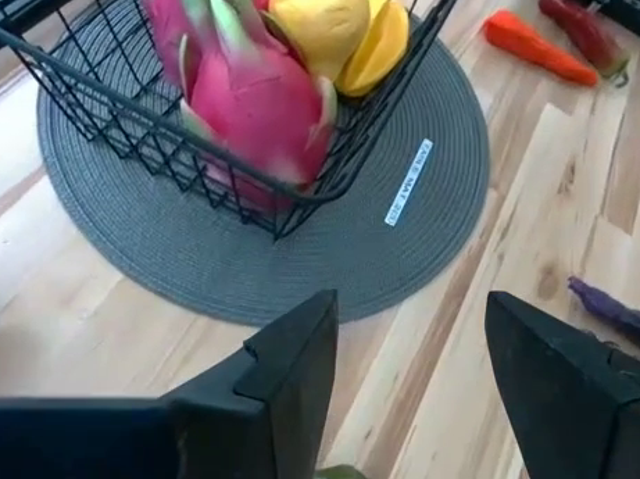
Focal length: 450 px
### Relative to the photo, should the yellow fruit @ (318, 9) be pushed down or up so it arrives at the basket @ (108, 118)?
down

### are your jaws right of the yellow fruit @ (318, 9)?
yes

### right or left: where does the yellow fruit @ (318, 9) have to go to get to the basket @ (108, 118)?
left

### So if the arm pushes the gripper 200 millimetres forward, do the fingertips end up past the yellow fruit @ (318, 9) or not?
no

